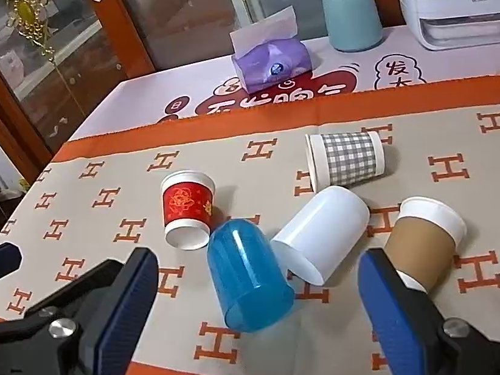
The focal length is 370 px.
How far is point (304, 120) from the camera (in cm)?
58.8
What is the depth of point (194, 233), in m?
0.431
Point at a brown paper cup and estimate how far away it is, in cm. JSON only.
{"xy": [427, 235], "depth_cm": 29.2}
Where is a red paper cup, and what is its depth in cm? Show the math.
Location: (187, 191)
Edges: (187, 170), (187, 250)
Span in the image = 250 - 170 = 80 px
Actual span ≈ 9.9 cm
Depth = focal length × actual span / span in the image = 370 × 9.9 / 80 = 45.8 cm
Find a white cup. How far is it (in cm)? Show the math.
Location: (329, 224)
Edges: (296, 213), (347, 254)
Span in the image = √((347 - 296)² + (254 - 213)²) = 65 px
Actual span ≈ 6.5 cm
Depth = focal length × actual span / span in the image = 370 × 6.5 / 65 = 37.0 cm
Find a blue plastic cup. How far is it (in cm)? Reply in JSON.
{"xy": [255, 295], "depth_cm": 30.9}
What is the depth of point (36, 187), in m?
0.707
